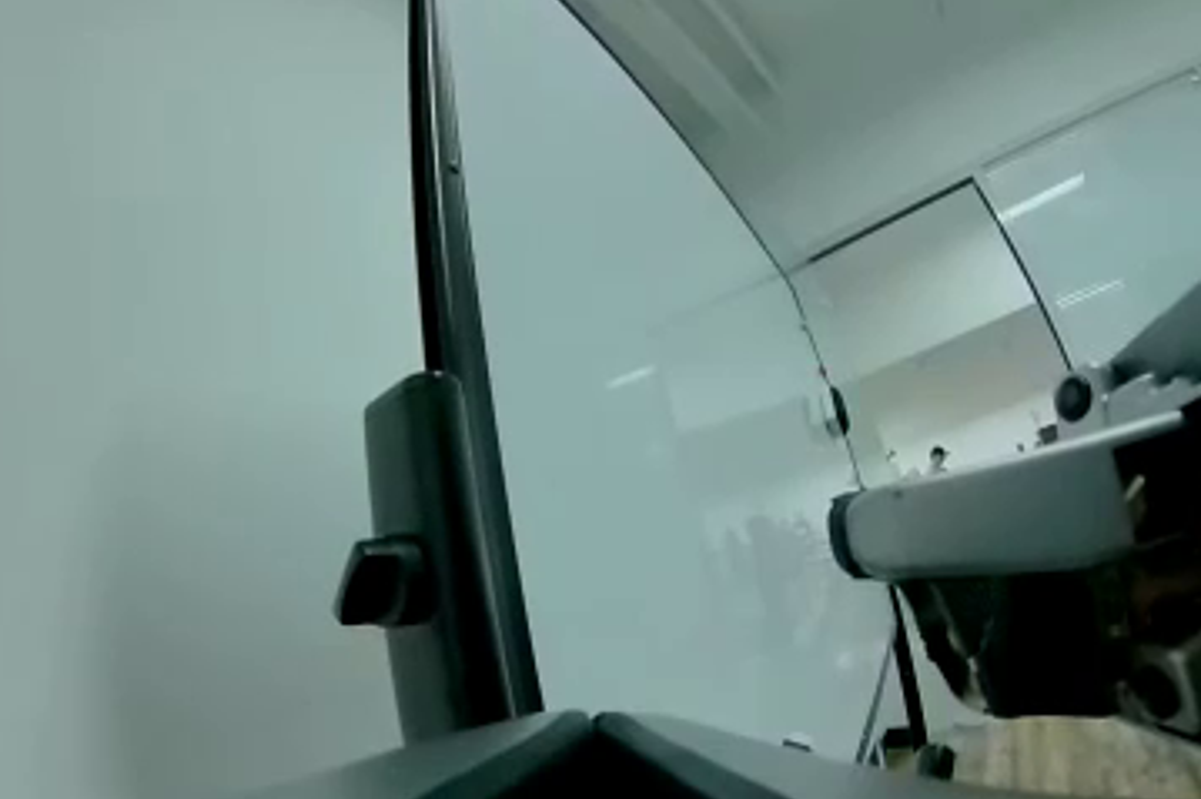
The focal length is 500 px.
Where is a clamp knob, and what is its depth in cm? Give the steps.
Pixel: (389, 590)
Edge pixels: (342, 581), (433, 581)
Size in the image = 433 − 342 = 91 px
Actual size ≈ 2.2 cm
Depth = focal length × actual size / size in the image = 500 × 2.2 / 91 = 12.1 cm
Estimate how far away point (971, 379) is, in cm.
255.3
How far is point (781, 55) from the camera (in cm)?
197.8
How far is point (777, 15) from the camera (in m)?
1.76
